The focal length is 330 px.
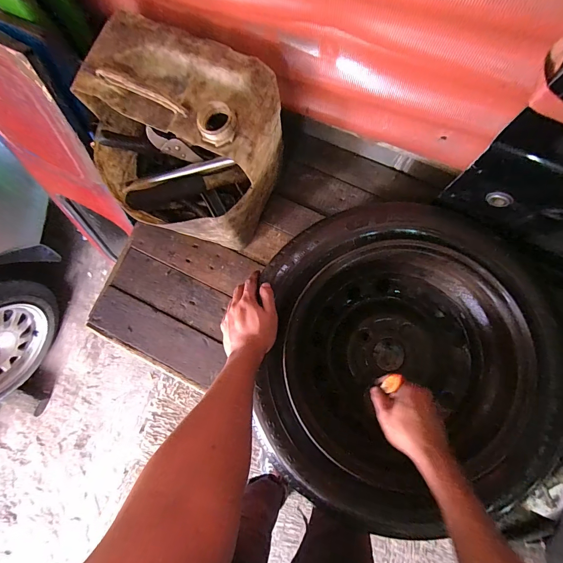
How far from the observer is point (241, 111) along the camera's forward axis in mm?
489

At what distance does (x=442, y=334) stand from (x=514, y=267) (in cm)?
18.6

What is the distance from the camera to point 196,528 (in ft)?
0.846

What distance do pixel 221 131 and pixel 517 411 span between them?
60.5cm

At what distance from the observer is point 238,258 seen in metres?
0.741

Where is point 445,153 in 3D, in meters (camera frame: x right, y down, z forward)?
(0.287, -0.224, 0.582)

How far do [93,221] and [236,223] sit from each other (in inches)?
27.84

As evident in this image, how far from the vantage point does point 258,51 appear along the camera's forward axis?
0.523 meters

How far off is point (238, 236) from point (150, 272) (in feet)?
0.804

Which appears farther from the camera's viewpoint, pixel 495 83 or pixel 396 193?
pixel 396 193

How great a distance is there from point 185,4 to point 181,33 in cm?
5.5

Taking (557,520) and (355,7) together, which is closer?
(355,7)

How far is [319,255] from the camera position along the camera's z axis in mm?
572

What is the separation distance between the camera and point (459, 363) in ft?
2.041

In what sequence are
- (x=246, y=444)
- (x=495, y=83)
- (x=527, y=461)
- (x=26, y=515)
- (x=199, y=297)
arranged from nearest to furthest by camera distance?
(x=246, y=444) → (x=495, y=83) → (x=527, y=461) → (x=199, y=297) → (x=26, y=515)

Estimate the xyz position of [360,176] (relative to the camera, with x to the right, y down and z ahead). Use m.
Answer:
(0.181, -0.241, 0.763)

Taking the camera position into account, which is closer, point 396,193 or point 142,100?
point 142,100

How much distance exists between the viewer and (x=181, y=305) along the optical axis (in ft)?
2.416

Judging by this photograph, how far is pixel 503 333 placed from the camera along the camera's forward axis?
54.0 cm

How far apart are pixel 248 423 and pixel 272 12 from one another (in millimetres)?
556

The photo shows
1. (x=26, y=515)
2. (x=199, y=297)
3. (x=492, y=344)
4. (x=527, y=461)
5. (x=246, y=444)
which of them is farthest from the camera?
(x=26, y=515)

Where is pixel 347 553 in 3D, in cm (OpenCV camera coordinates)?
(12.2, 49.9, 60.8)

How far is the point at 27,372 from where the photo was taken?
137.6 centimetres
